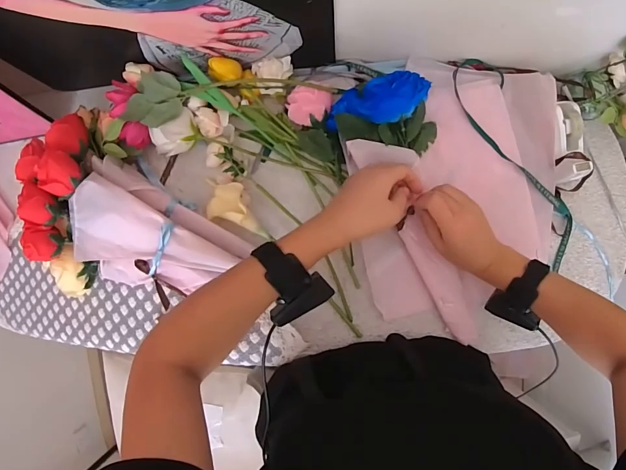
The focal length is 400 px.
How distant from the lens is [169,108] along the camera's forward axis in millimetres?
463

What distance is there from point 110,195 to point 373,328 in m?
0.358

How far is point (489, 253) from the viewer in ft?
1.340

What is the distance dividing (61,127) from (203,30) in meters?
0.203

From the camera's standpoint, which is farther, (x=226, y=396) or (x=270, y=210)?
(x=226, y=396)

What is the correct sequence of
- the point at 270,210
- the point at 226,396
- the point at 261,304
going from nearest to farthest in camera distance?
the point at 261,304 → the point at 270,210 → the point at 226,396

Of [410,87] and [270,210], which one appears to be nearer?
[410,87]

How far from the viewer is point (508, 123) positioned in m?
0.464

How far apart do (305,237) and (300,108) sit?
0.571 feet

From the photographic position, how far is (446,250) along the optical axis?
417 millimetres

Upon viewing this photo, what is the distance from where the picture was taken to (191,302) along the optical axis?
35.3 centimetres

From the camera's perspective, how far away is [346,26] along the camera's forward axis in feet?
1.331

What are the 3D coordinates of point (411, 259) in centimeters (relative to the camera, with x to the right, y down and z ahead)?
(11.9, 3.1, 47.5)

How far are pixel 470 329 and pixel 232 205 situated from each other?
334 mm

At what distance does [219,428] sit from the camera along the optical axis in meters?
0.804

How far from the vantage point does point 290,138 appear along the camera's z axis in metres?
0.481

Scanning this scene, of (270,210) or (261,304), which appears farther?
(270,210)

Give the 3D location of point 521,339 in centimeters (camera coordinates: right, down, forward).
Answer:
(27.8, 14.9, 48.0)

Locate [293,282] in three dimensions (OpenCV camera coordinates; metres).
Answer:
(-0.020, 0.046, 0.393)

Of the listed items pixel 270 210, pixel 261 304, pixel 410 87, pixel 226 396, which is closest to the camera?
pixel 261 304

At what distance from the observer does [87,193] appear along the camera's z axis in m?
0.412

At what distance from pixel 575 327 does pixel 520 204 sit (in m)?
0.186

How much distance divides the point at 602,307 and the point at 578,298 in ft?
0.095
